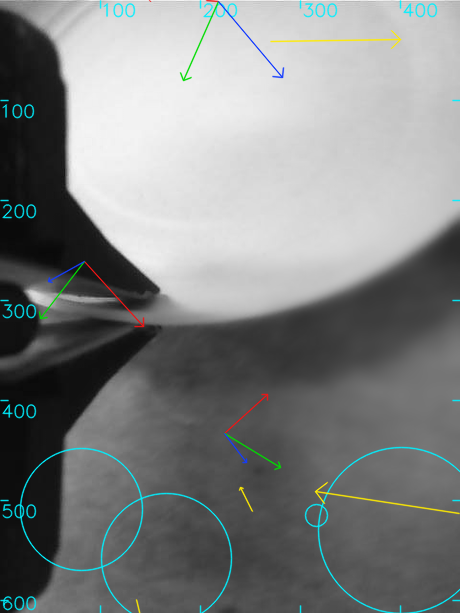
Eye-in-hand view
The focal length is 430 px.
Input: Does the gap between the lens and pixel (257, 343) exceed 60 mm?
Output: Yes
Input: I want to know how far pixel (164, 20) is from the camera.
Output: Depth: 178 mm.
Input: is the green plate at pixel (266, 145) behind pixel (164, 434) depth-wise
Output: Yes
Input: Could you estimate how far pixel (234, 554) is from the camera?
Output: The camera is 124 mm from pixel (234, 554).
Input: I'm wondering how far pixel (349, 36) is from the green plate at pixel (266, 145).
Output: It comes to 53 mm.
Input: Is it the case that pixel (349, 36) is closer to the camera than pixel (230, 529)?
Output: No
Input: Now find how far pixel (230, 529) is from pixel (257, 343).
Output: Approximately 56 mm.
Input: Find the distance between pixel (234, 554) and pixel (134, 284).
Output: About 82 mm.
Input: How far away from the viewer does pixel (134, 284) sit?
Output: 110 mm or so.
